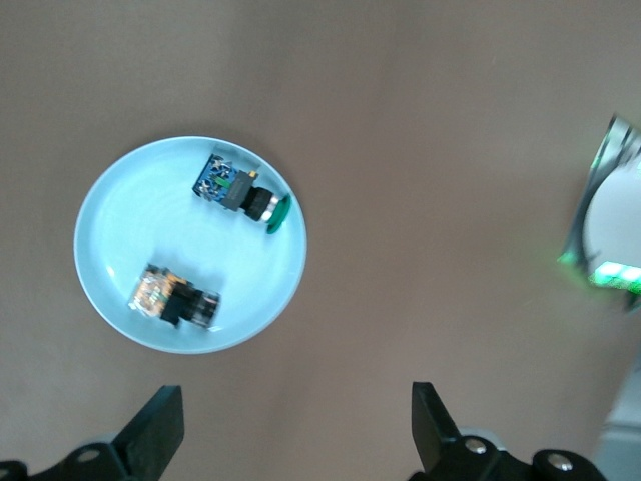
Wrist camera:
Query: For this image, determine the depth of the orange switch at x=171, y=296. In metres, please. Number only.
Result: 0.315
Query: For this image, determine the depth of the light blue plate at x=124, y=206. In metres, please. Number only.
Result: 0.312
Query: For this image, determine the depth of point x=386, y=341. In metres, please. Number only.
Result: 0.433
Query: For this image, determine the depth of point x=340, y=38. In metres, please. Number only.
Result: 0.352
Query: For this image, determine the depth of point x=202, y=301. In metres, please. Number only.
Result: 0.327
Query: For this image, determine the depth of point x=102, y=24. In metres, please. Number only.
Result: 0.286
